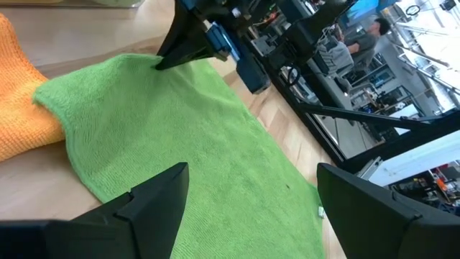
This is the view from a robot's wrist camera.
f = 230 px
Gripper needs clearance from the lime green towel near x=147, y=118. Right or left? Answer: Right
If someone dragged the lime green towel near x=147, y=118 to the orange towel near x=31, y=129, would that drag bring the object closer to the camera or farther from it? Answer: Closer
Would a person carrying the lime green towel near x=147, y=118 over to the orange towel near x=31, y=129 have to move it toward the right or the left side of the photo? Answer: Left
